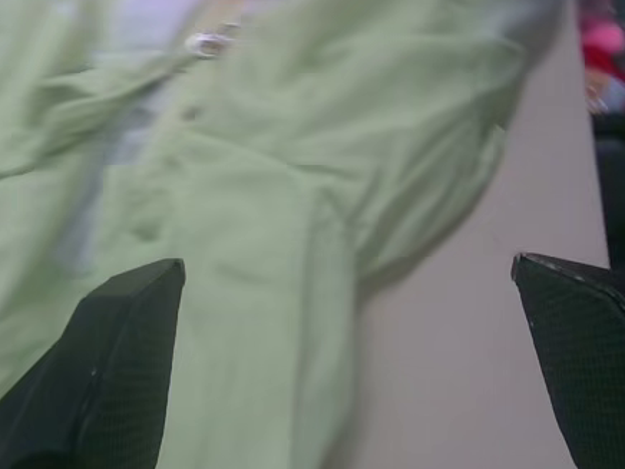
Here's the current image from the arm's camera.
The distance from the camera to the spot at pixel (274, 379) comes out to 216 millimetres.
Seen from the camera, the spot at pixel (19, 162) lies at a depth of 301 millimetres.
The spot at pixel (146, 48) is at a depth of 317 millimetres.
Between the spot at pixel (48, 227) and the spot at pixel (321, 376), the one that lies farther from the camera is the spot at pixel (48, 227).
